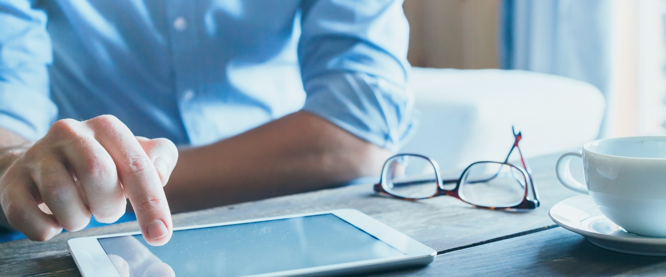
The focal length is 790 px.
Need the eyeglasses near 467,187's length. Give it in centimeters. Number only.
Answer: 13.9
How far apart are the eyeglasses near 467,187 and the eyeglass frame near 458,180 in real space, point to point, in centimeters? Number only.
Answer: 3.4
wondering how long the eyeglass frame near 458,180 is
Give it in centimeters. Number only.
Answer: 13.1
